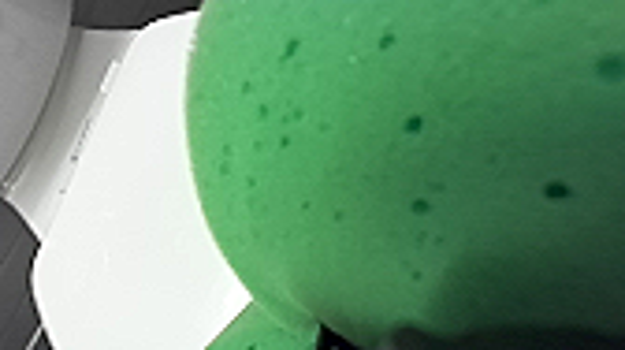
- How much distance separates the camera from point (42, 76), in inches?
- Depth: 14.2 in.
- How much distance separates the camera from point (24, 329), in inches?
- Depth: 29.8 in.
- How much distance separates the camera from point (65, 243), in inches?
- Depth: 12.6 in.
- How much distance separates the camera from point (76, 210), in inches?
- Depth: 12.7 in.
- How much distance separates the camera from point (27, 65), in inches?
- Depth: 13.7 in.
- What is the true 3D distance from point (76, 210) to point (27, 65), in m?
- Approximately 0.172 m.
